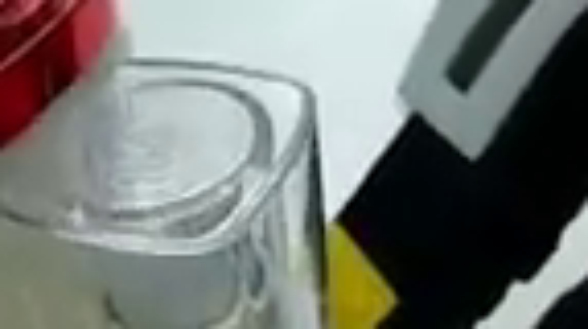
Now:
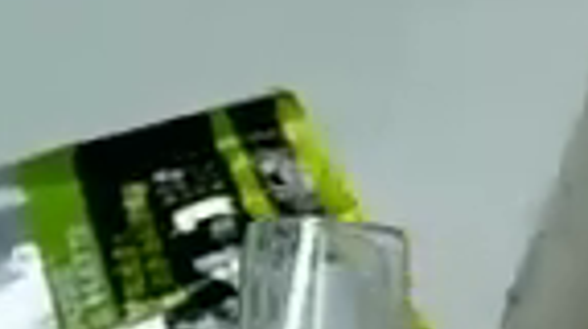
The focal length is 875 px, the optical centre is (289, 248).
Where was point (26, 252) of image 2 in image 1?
out of view
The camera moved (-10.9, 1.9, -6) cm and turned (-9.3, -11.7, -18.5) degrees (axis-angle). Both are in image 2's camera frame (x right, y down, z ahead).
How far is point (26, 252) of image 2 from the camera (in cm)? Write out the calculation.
In image 1: out of view, so can't triangulate
Depth by eye ≈ 25.3 cm
